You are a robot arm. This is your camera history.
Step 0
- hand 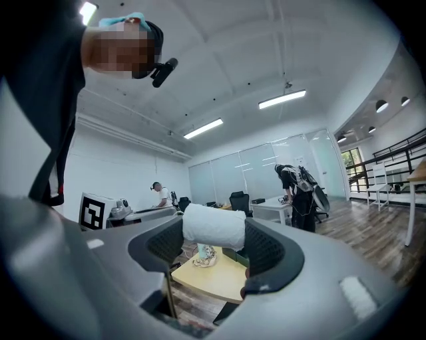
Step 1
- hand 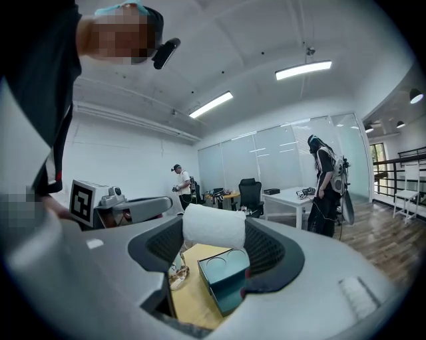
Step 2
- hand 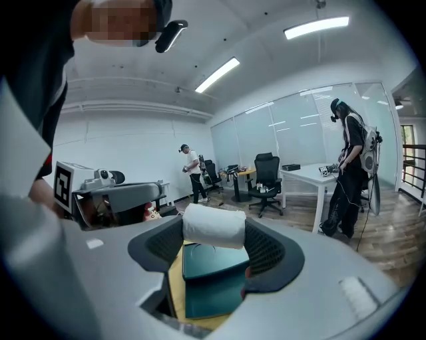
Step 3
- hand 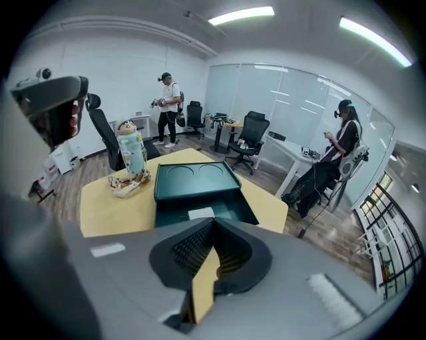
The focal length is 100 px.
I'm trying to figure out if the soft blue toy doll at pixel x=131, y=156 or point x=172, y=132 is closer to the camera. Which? soft blue toy doll at pixel x=131, y=156
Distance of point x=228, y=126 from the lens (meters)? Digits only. 2.75
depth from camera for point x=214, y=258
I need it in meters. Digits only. 0.18
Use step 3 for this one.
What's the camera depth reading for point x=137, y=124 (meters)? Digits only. 1.90
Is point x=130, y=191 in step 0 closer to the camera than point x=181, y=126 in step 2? yep
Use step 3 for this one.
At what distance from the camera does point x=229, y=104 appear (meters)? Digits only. 2.52
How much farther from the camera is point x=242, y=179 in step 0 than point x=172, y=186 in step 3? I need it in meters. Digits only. 2.80
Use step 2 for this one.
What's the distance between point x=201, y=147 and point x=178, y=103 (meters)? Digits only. 1.70
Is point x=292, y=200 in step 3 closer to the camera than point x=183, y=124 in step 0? yep
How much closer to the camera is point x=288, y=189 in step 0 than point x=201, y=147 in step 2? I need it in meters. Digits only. 2.11
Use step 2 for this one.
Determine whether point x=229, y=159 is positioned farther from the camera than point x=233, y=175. yep
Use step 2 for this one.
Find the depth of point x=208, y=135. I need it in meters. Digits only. 3.76
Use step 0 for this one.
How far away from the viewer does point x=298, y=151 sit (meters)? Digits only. 2.35
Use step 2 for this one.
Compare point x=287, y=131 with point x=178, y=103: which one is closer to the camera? point x=287, y=131
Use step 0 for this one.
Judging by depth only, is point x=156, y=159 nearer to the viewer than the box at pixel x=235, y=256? nope
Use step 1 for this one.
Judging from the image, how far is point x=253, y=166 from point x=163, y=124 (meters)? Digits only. 2.71
